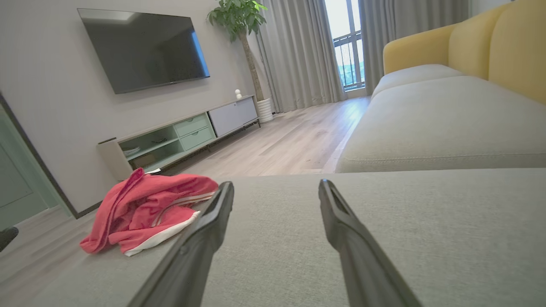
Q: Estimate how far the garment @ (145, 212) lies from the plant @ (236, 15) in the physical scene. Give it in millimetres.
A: 3312 mm
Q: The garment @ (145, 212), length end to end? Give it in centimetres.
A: 25 cm
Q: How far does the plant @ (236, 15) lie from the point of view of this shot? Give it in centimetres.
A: 285 cm
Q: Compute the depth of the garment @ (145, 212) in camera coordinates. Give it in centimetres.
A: 40 cm
